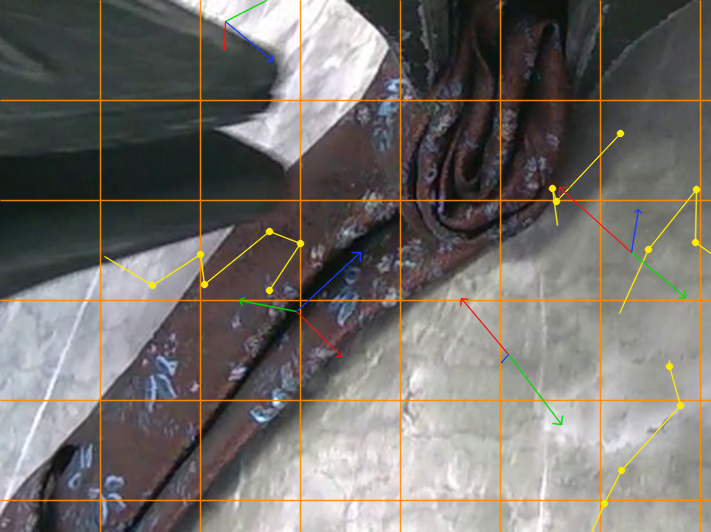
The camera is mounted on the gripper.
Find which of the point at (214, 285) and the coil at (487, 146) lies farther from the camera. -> the point at (214, 285)
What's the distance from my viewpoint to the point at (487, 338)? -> approx. 0.151 meters
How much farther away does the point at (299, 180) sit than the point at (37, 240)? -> approx. 0.031 meters
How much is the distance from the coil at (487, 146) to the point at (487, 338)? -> approx. 0.036 meters
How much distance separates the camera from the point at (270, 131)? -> approx. 0.233 meters
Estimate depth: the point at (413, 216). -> approx. 0.152 meters
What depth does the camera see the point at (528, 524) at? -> approx. 0.135 meters
